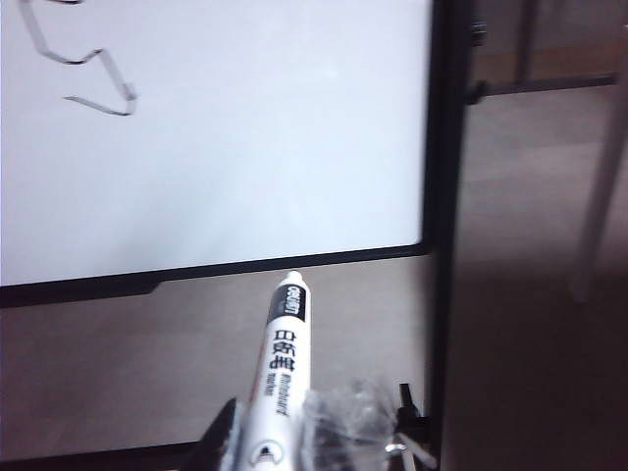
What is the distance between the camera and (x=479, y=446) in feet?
3.346

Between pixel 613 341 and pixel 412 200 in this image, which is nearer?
pixel 412 200

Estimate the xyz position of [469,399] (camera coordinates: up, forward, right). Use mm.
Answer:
(-416, 1124, 376)

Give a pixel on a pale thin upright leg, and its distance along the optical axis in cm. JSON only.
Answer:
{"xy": [601, 195], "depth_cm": 110.9}

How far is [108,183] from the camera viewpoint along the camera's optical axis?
1.547ft

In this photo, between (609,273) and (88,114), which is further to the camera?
(609,273)

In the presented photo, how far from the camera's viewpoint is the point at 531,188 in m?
1.849

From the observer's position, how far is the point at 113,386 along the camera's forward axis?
52.23 inches

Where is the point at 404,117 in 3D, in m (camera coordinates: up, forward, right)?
(0.116, 0.442, 0.084)

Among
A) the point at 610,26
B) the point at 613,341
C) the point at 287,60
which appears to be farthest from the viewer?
the point at 610,26

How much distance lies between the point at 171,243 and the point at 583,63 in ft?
9.631

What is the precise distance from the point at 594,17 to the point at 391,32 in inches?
108.98

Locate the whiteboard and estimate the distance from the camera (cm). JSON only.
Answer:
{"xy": [245, 178], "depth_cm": 47.2}

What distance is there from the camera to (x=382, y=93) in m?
0.429

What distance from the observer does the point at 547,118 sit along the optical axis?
7.966ft

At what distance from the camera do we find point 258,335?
143.2cm

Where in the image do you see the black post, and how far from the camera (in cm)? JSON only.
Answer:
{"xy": [444, 195], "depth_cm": 47.6}

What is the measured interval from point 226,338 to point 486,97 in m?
2.271

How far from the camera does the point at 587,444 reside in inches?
39.10

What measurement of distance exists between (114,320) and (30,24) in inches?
53.68
